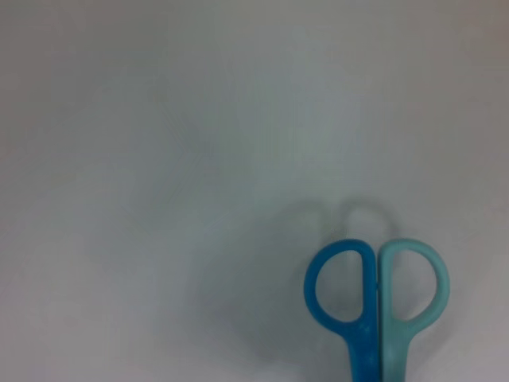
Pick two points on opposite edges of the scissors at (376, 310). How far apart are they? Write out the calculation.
Real size ≈ 5.2 cm
Opposite edges: (309, 310), (442, 310)
Apparent size = 442 - 309 = 133 px
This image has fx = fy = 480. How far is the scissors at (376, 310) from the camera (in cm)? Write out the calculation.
Distance = focal length · real size / apparent size = 480 · 5.2 / 133 = 18.8 cm
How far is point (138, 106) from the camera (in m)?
0.21
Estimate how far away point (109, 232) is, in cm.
20.3
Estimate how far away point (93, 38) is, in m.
0.21
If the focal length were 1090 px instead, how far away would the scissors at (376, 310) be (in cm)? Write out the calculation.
Distance = focal length · real size / apparent size = 1090 · 5.2 / 133 = 42.6 cm
